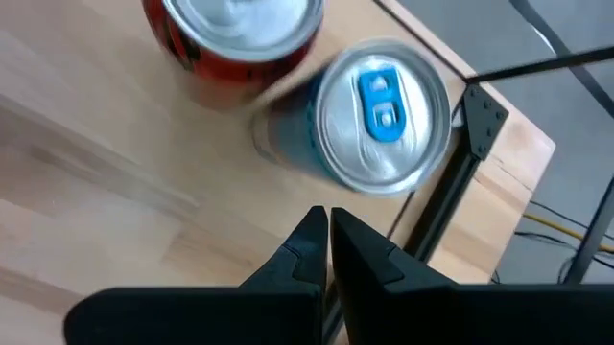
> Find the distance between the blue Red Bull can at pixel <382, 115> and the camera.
0.106 m
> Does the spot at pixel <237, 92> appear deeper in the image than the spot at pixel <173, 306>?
yes
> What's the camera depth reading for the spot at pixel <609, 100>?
1.632 m
